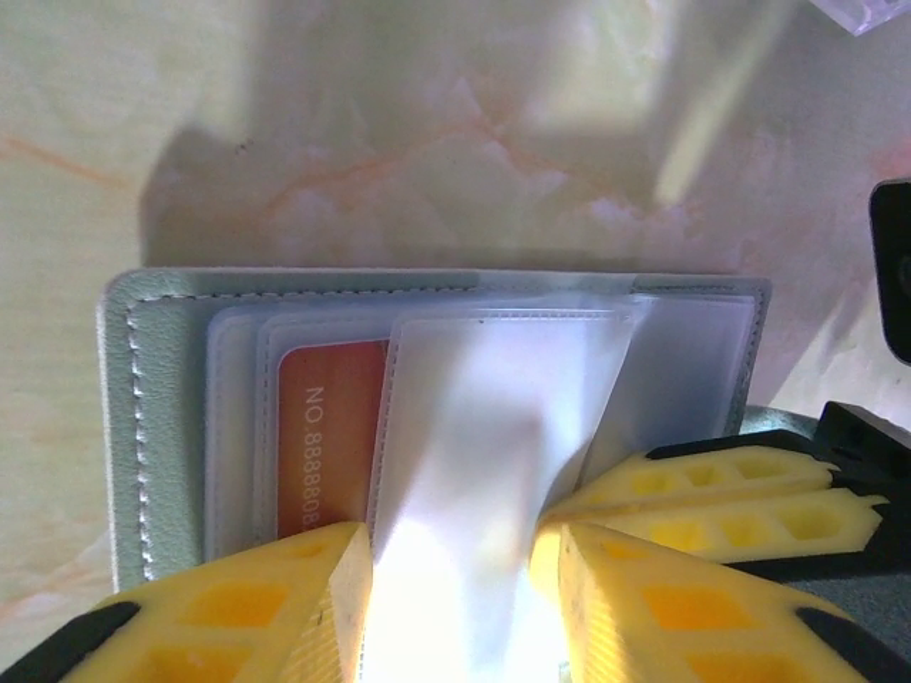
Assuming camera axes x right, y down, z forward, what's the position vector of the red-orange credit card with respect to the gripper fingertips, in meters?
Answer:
[-0.019, -0.023, -0.014]
